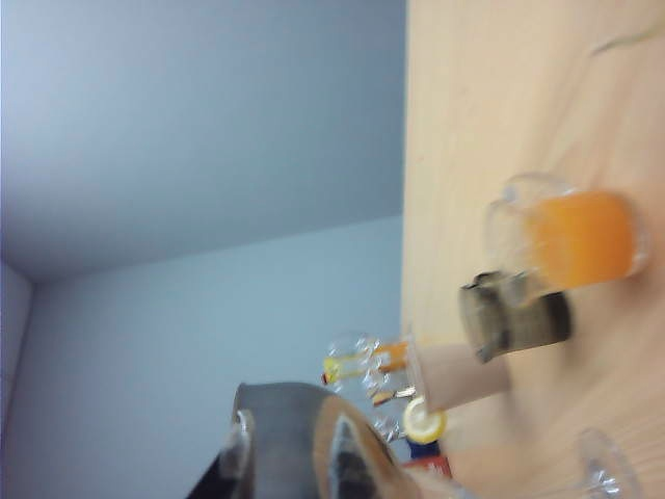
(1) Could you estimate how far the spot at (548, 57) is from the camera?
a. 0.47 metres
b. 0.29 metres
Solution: b
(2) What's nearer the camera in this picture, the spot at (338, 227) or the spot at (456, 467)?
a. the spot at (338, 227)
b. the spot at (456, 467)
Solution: b
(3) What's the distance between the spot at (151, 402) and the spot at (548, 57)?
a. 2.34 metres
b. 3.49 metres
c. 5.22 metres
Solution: a
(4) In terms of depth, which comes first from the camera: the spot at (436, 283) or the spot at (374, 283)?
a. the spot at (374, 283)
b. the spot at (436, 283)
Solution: b
